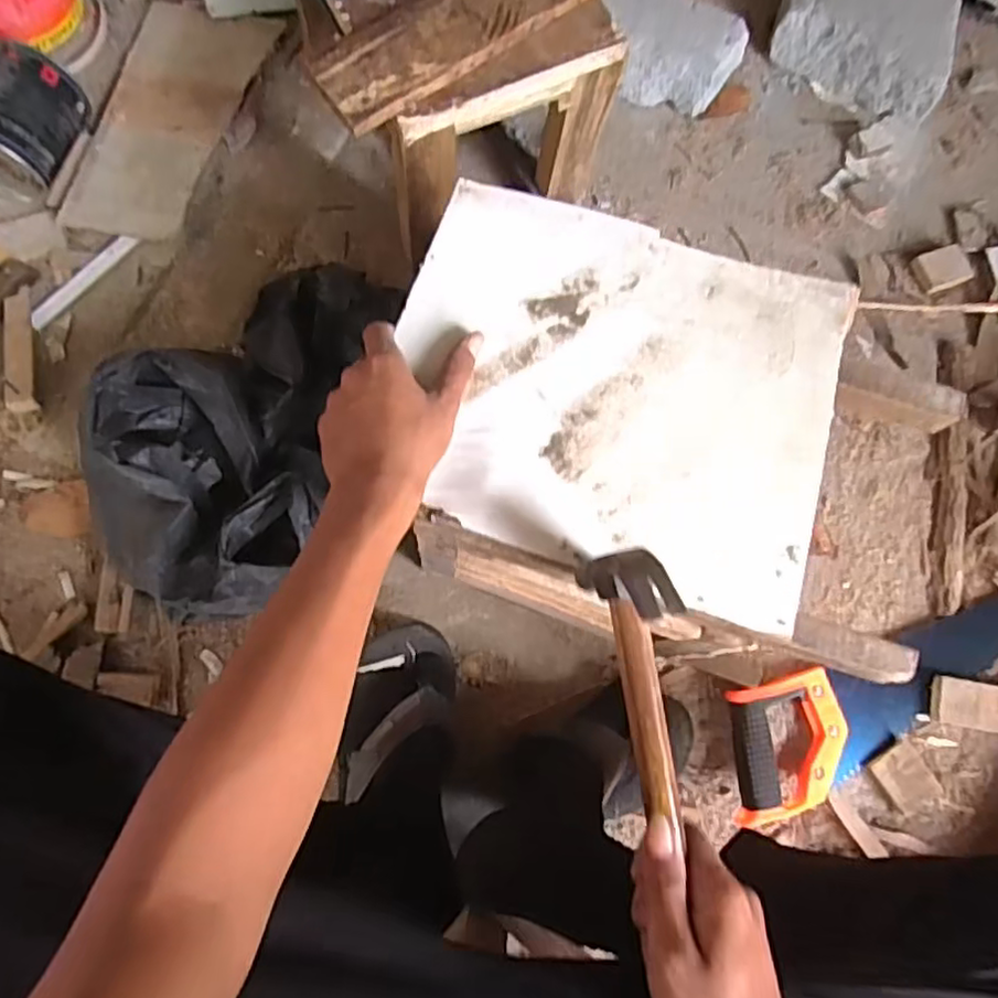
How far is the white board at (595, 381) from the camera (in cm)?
50.1
